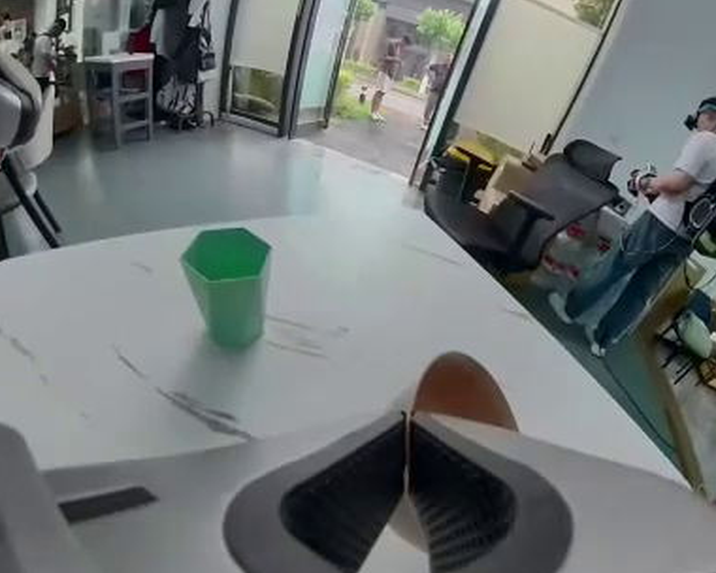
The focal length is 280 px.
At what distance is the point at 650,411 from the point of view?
3.790 feet

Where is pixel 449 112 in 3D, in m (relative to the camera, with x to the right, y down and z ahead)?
(0.744, -1.514, 2.115)

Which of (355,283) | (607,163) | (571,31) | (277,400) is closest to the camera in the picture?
(277,400)

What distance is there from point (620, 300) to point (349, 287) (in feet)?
6.083

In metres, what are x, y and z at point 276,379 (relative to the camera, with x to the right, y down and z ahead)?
(-0.074, 0.083, 0.250)

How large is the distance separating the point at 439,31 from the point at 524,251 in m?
2.334

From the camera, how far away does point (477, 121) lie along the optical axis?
6.841 feet

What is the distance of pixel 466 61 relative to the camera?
180.5 cm

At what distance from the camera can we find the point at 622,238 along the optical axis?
45.84 inches

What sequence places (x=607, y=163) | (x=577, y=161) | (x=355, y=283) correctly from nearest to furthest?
(x=355, y=283), (x=607, y=163), (x=577, y=161)

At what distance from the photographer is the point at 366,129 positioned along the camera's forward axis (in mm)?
2933

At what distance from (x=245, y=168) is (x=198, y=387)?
238.7 centimetres

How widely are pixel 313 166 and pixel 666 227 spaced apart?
265.2 cm

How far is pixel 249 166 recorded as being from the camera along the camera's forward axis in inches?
89.16

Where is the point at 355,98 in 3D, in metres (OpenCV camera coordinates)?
(-0.095, -2.073, 2.823)

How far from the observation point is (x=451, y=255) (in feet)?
1.500

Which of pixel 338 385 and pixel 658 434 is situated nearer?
pixel 338 385

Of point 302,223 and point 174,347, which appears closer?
point 174,347

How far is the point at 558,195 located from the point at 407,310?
1323 mm

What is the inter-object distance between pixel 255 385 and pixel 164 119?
3.548 meters

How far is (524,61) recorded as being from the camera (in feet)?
5.392

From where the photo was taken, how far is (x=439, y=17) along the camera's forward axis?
1908 millimetres
